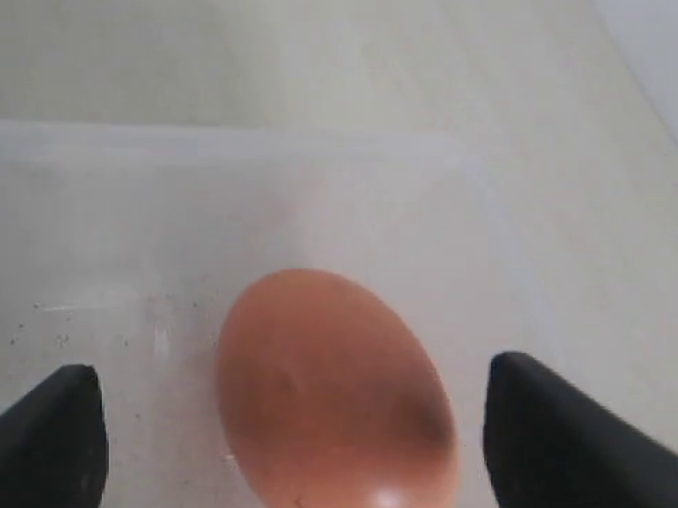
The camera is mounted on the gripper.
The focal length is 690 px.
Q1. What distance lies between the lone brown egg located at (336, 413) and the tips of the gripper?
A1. about 0.3 inches

